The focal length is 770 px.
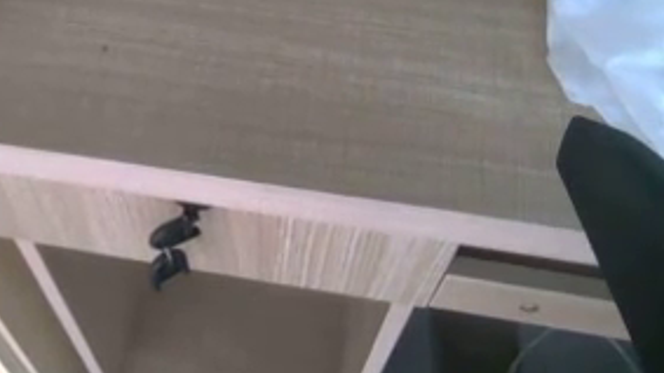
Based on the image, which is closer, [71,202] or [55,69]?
[55,69]

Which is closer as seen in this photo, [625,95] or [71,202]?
[625,95]

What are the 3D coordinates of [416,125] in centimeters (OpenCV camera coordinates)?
(4.1, -3.1, 40.4)

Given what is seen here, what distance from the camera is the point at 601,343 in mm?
1140

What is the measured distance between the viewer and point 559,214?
386mm

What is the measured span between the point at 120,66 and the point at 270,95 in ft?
0.270

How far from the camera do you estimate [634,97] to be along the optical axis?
0.372m

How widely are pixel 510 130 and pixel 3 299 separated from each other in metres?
0.434

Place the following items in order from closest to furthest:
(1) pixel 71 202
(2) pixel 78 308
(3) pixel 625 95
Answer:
(3) pixel 625 95 < (1) pixel 71 202 < (2) pixel 78 308

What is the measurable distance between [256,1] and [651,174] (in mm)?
344

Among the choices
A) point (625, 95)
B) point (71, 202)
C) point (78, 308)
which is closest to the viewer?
point (625, 95)

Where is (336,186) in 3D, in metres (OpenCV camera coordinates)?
(0.001, 0.000, 0.379)

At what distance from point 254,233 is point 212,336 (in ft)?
1.760

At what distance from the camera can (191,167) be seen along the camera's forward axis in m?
0.374

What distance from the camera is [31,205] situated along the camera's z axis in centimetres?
45.1

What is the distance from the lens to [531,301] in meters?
0.501

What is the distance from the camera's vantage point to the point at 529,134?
0.409 meters

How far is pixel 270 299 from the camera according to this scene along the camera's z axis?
985mm

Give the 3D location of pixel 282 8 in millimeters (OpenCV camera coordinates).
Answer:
(-29, -101, 435)

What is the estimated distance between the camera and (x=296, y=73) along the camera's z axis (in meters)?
0.412

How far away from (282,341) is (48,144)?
2.072 feet

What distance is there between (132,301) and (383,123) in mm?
612

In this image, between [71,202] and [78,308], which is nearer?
[71,202]
